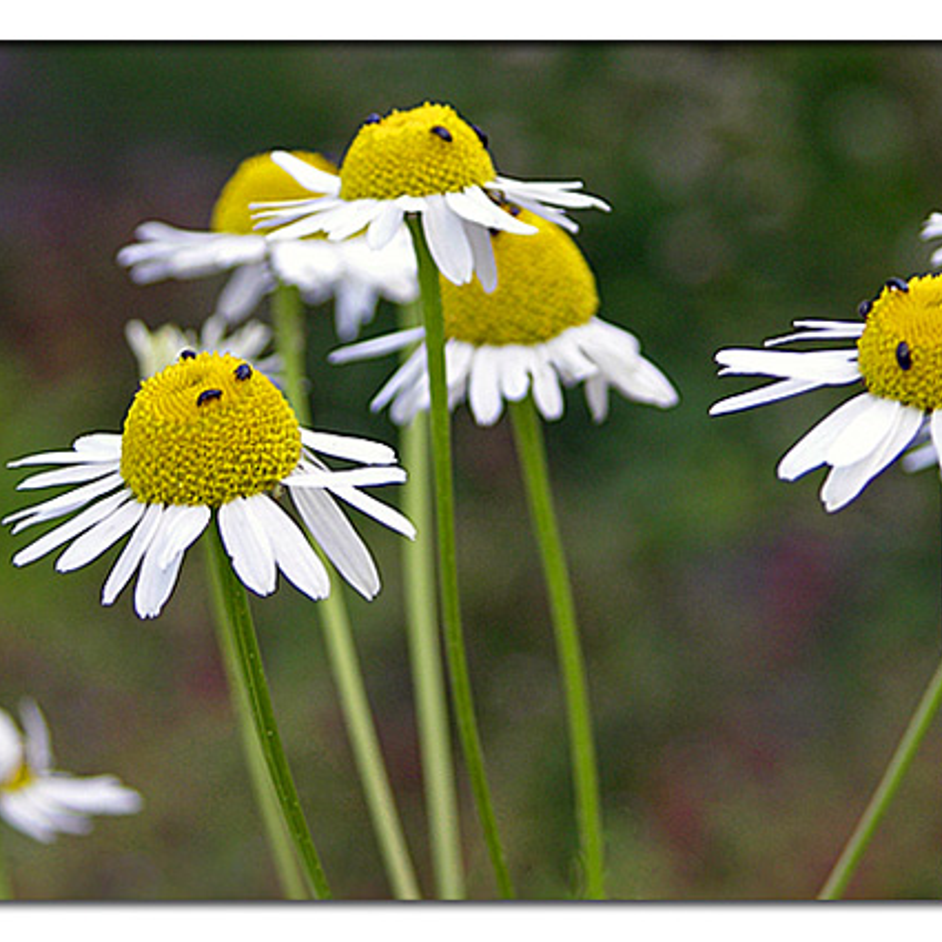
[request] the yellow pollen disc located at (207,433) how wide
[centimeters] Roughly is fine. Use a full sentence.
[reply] The yellow pollen disc located at (207,433) is roughly 1cm across.
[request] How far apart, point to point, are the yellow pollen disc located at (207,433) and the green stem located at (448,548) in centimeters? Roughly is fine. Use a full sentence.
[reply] The distance of the yellow pollen disc located at (207,433) from the green stem located at (448,548) is about 2cm.
